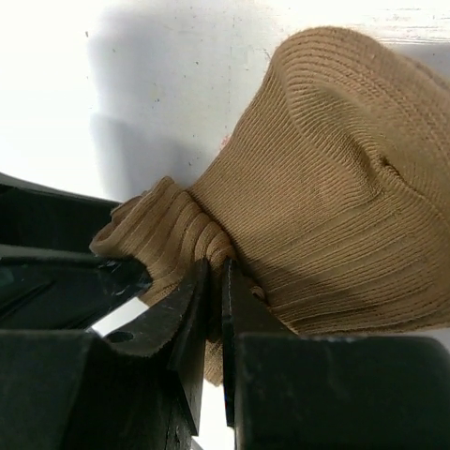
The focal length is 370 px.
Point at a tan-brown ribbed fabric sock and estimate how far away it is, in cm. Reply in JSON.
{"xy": [361, 192], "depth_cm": 9.8}
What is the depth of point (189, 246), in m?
0.15
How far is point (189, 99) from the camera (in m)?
0.15
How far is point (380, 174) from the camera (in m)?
0.09
